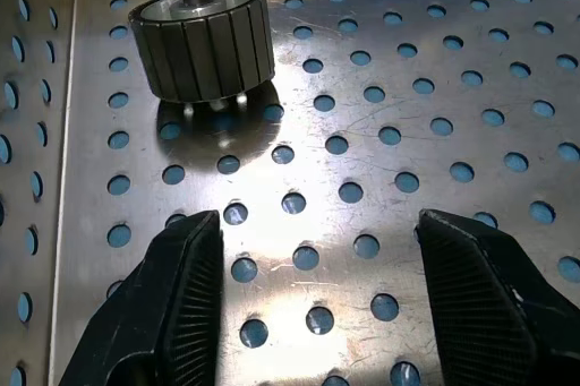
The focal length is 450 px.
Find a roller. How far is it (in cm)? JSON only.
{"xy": [204, 41], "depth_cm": 11.7}
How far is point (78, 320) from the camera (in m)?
0.106
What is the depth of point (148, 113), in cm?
13.8
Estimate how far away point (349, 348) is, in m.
0.095
